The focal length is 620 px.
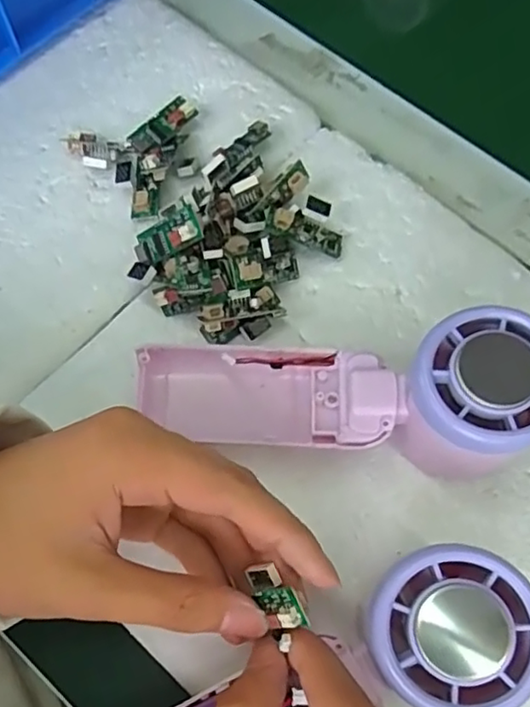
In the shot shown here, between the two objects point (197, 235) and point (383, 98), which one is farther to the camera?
point (383, 98)

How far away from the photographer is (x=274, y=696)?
190mm

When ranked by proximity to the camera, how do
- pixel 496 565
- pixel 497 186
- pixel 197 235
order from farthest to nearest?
pixel 497 186 > pixel 197 235 > pixel 496 565

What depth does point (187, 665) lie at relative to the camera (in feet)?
0.778

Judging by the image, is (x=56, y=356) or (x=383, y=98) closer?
(x=56, y=356)

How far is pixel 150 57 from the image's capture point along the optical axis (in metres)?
0.368

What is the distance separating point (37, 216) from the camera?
0.321 m

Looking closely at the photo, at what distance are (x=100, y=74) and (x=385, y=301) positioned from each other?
20.1 centimetres

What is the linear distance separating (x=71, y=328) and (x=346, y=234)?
14.3 cm

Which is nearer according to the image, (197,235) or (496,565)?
(496,565)

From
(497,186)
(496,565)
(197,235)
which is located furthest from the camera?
(497,186)

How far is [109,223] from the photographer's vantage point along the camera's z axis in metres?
0.318

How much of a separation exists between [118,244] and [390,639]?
0.717 feet

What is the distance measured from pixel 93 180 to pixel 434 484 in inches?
8.80

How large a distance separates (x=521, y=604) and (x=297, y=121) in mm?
259

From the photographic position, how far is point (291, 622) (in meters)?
0.199

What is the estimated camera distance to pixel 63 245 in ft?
1.035

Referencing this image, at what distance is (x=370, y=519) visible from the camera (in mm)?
263

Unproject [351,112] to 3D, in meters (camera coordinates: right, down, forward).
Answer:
(0.046, -0.129, 0.378)

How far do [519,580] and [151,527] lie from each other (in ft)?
0.436

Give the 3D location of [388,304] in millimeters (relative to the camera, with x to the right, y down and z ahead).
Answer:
(58, -20, 308)

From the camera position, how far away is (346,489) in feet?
0.877

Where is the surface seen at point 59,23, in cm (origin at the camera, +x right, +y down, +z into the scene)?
(-11.5, -17.6, 36.8)
